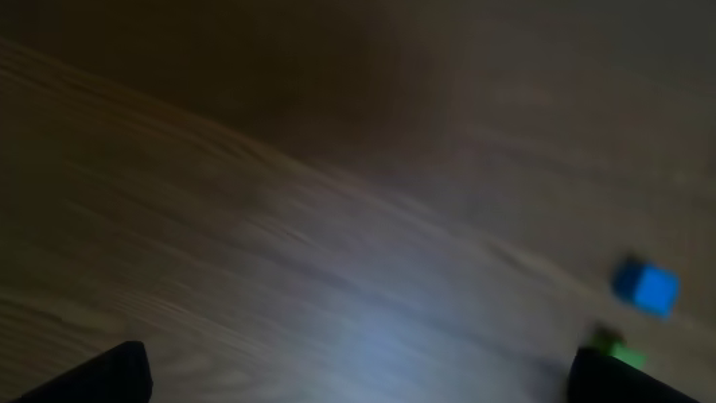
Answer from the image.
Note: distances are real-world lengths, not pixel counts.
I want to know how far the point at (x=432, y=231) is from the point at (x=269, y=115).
Around 6.0 inches.
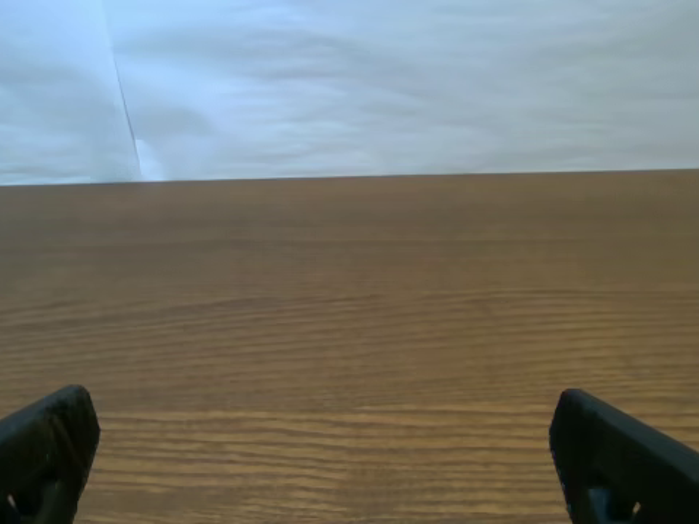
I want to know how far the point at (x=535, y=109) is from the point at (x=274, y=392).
Around 18.9 inches.
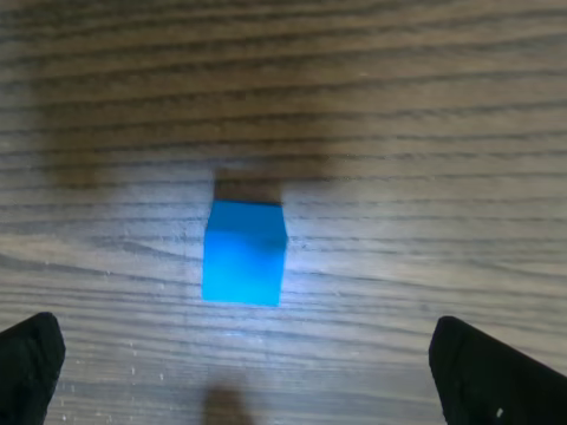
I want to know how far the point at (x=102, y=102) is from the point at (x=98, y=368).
Around 4.6 inches.
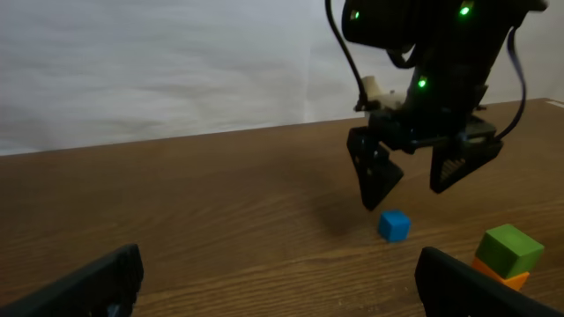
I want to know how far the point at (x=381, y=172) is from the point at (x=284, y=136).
Around 14.6 inches.
